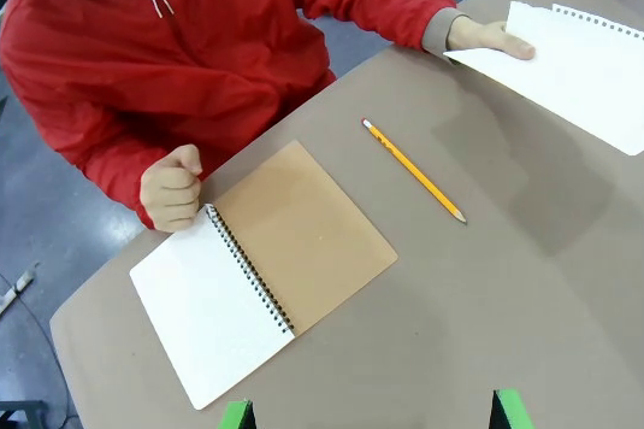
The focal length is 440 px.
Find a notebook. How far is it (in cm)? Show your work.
Position in the image: (273, 256)
Edge pixels: (160, 342), (347, 197)
Span in the image = √((347 − 160)² + (342 − 197)²) = 237 px
Real span ≈ 28.2 cm
Distance from the camera = focal length × real span / span in the image = 440 × 28.2 / 237 = 52.4 cm
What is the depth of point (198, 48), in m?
0.512
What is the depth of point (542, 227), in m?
0.421
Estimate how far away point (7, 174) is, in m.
2.228
